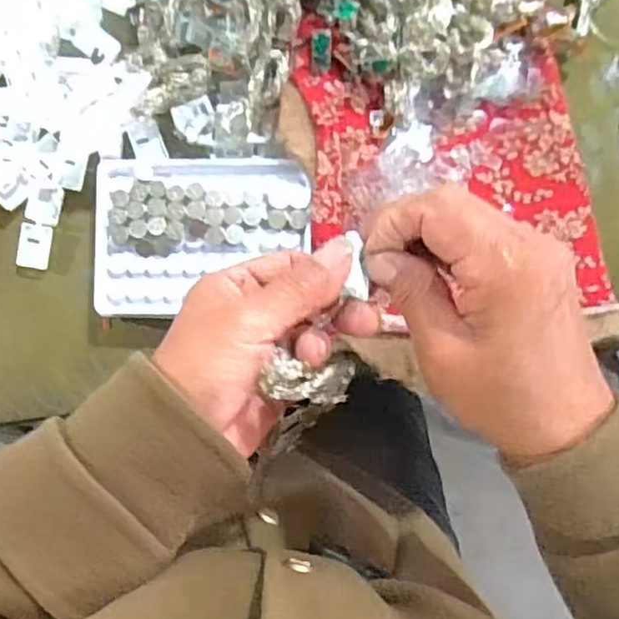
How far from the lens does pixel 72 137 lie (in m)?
0.40

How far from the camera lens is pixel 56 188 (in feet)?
1.29

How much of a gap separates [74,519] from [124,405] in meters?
0.05

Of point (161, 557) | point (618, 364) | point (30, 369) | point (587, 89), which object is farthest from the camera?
point (618, 364)

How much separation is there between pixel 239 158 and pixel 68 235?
0.12 meters

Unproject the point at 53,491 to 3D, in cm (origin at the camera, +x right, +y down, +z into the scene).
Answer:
(-10.3, 7.3, 23.0)

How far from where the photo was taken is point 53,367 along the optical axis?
1.259 feet

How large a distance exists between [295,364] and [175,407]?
2.06 inches

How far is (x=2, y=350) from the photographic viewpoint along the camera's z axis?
378 mm

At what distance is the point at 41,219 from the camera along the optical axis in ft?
1.27

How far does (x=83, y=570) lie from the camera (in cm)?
23.2

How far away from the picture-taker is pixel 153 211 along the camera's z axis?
37.9 cm

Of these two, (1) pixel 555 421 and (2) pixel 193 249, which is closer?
(1) pixel 555 421

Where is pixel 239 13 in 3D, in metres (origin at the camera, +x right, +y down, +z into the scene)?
(-0.045, -0.166, 0.389)

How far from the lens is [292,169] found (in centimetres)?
39.8

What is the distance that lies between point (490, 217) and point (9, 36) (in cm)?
31.4

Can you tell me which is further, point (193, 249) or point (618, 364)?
point (618, 364)

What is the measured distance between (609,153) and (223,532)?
0.33 m

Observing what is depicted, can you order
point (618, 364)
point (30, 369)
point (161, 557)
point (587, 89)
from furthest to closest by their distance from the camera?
point (618, 364) → point (587, 89) → point (30, 369) → point (161, 557)

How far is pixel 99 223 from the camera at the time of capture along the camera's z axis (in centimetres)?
37.9

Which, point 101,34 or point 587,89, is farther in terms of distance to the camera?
point 587,89

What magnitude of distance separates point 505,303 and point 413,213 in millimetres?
52

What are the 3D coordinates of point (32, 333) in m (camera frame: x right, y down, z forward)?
(-0.182, 0.015, 0.385)
